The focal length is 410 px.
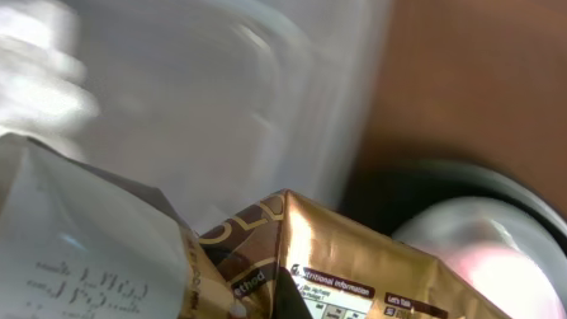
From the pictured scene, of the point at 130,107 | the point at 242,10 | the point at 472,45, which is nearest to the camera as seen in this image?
the point at 130,107

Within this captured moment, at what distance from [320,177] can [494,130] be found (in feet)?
0.519

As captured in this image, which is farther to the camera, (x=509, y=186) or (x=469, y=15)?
(x=469, y=15)

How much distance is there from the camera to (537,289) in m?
0.227

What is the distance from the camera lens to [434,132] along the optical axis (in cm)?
32.3

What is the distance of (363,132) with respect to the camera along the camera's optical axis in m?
0.305

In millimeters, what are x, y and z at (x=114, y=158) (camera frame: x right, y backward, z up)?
(-105, -252, 1)

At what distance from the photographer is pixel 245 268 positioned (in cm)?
8.8

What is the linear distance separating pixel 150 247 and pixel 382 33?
294mm

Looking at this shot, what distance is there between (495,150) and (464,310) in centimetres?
25.7

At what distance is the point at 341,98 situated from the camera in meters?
0.301

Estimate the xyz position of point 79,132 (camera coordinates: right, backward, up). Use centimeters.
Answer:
(-12.5, -24.8, 1.6)

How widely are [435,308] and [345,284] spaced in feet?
0.100

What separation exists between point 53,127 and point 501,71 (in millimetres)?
341

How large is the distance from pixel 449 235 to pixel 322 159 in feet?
0.361

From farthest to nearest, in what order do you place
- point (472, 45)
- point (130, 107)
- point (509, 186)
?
1. point (472, 45)
2. point (509, 186)
3. point (130, 107)

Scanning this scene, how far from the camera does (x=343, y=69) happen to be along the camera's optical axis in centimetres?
30.3

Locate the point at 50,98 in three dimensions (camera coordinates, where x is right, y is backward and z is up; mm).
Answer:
(-141, -243, 37)

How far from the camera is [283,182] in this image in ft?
0.922

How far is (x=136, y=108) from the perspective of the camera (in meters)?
0.258

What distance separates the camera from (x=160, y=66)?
264 mm

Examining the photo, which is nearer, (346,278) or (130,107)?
(346,278)

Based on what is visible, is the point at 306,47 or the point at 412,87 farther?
the point at 412,87
